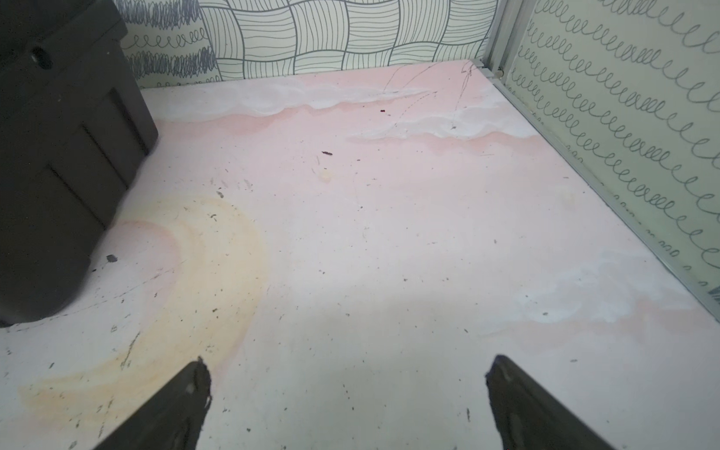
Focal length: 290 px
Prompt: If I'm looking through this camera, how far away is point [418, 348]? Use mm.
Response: 174

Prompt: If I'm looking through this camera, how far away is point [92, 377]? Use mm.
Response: 155

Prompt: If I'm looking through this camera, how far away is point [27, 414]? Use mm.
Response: 143

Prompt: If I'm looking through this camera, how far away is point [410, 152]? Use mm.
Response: 281

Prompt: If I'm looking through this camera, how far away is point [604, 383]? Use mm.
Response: 169

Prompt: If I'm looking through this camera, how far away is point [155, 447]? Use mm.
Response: 71

